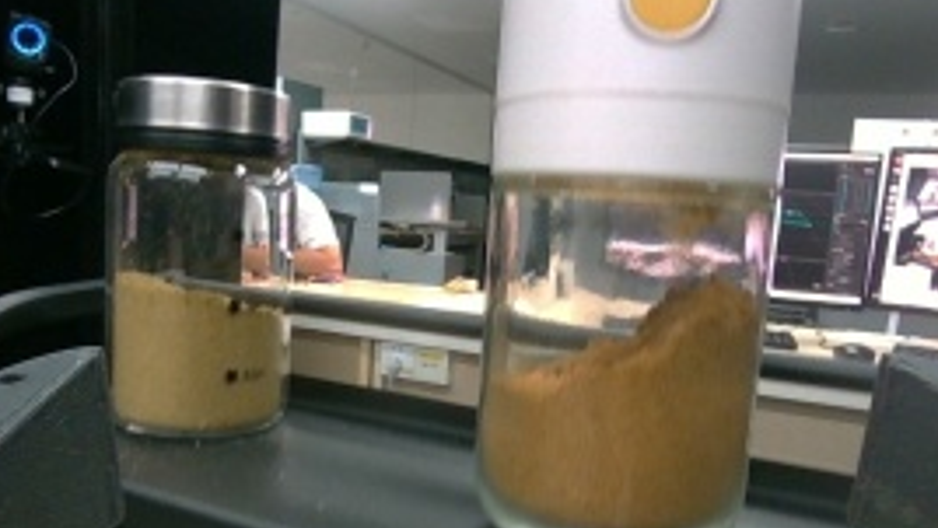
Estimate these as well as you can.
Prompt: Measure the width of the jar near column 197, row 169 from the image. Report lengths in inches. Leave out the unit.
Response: 2.1

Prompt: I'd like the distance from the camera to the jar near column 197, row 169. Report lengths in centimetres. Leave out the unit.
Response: 21.5

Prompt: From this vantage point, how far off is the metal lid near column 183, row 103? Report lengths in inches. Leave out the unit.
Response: 8.4

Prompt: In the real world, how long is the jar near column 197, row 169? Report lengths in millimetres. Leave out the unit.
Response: 100

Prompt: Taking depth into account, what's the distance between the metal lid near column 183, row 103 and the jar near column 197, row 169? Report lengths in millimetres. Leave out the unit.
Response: 19

